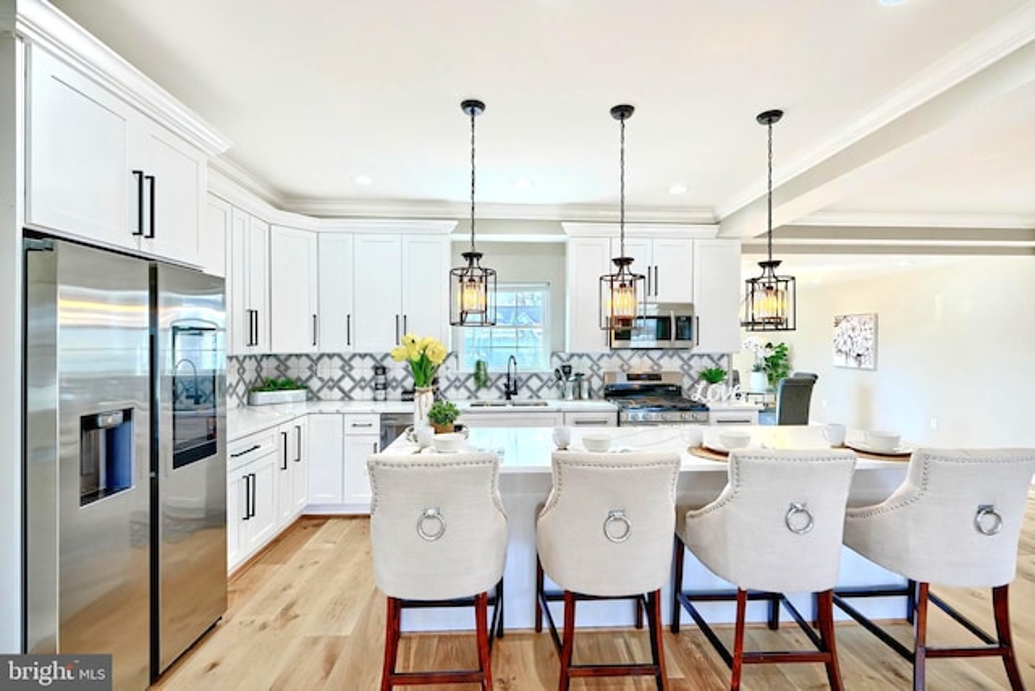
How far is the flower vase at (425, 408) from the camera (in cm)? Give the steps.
Opposite edges: (419, 386), (418, 431)
Physical size: about 24.3 cm
Size in pixels = sqrt((419 - 418)^2 + (431 - 386)^2) = 45 px
Focal length: about 520 px
Distance = focal length * physical size / size in pixels = 520 * 24.3 / 45 = 280.8 cm
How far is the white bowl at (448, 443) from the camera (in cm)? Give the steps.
Opposite edges: (432, 442), (464, 442)
Physical size: about 14.2 cm
Size in pixels = 464 - 432 = 32 px
Distance = focal length * physical size / size in pixels = 520 * 14.2 / 32 = 230.8 cm
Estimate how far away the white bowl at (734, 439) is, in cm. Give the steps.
Opposite edges: (719, 440), (750, 440)
Physical size: about 14.9 cm
Size in pixels = 750 - 719 = 31 px
Distance = focal length * physical size / size in pixels = 520 * 14.9 / 31 = 249.9 cm
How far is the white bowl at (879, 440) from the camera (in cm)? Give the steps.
Opposite edges: (864, 438), (900, 442)
Physical size: about 17.5 cm
Size in pixels = sqrt((900 - 864)^2 + (442 - 438)^2) = 36 px
Distance = focal length * physical size / size in pixels = 520 * 17.5 / 36 = 252.8 cm
